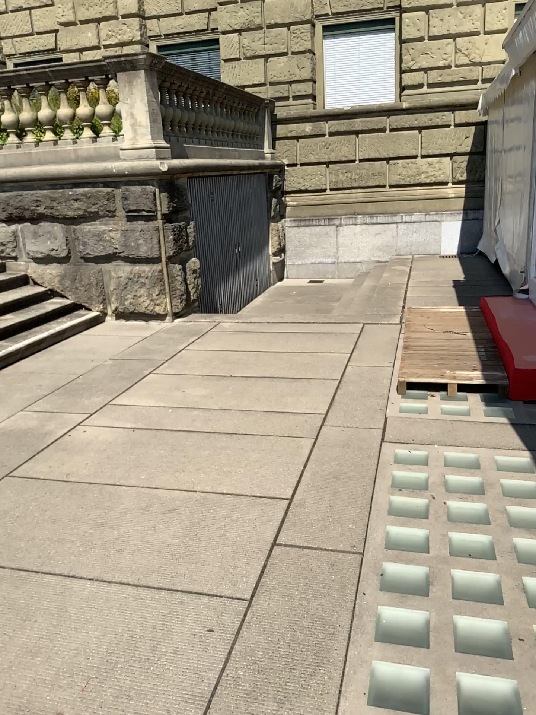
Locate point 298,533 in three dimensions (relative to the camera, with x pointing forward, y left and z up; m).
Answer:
(2.69, -0.14, -0.83)

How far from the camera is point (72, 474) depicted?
334 cm

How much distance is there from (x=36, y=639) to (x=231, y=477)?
51.0 inches

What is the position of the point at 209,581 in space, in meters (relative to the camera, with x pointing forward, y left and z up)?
(2.38, 0.23, -0.93)

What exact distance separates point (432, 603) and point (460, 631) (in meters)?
0.15

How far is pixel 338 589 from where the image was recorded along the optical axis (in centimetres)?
231

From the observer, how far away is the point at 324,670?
6.36 feet

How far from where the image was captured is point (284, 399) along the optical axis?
170 inches

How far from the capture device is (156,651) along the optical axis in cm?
205

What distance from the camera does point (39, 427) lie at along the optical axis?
414 centimetres

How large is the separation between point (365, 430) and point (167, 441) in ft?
4.08

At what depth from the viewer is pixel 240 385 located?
15.4 feet

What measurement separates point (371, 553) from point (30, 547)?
152 cm

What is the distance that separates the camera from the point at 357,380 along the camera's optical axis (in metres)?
4.65

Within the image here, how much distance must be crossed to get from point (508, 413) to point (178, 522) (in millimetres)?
2351

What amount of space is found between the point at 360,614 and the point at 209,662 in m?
0.57

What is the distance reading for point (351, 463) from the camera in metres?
3.31

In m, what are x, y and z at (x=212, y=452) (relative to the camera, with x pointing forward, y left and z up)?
(3.52, 0.32, -0.61)
